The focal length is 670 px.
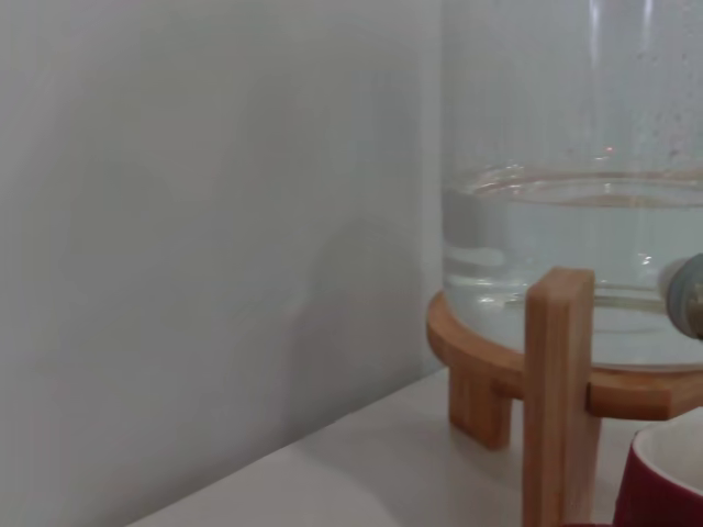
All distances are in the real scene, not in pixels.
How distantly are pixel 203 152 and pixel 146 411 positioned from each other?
135 mm

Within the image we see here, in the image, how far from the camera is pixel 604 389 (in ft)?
0.77

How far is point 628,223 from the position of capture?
0.774 feet

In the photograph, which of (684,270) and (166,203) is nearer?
(684,270)

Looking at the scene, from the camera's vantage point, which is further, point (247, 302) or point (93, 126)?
point (247, 302)

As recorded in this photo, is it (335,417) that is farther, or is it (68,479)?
(335,417)

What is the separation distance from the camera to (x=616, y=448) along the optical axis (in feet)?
1.24

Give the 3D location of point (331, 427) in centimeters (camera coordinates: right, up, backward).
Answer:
(-0.8, -9.9, -41.2)

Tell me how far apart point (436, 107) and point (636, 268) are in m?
0.23

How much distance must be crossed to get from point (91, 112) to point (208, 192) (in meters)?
0.07

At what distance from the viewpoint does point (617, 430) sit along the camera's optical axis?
396 mm

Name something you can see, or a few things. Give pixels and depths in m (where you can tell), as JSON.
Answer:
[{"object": "faucet", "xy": [688, 294], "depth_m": 0.227}, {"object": "stand leg", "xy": [558, 384], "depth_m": 0.215}, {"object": "red cup", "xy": [664, 483]}]

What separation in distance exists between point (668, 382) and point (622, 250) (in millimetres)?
48

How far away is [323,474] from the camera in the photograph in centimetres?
36.5

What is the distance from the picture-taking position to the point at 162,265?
332mm

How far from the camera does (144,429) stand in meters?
0.34

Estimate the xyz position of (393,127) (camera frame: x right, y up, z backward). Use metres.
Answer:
(0.031, 0.087, -0.418)

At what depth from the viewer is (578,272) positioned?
22.8 centimetres
